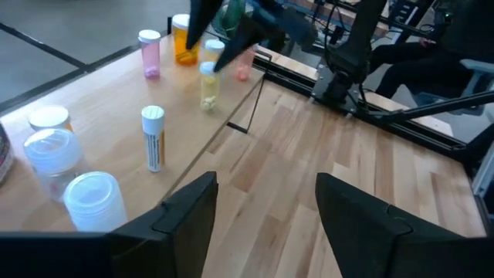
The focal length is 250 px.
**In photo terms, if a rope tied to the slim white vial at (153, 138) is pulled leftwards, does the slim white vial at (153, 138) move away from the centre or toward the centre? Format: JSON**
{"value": "away from the centre"}

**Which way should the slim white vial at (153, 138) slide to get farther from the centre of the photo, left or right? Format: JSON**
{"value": "left"}

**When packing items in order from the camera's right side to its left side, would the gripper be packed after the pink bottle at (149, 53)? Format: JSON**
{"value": "no"}

